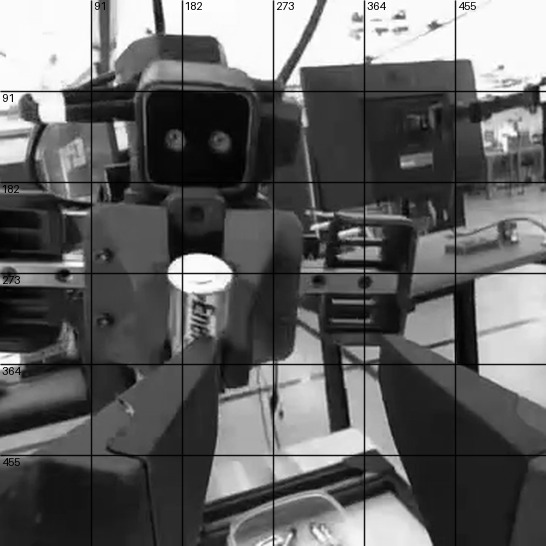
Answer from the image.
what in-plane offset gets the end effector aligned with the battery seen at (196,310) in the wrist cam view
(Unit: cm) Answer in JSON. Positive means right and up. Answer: {"right_cm": -2.6, "up_cm": 0.2}
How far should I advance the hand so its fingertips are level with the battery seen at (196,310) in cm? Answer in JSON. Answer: {"result_cm": 2.0}
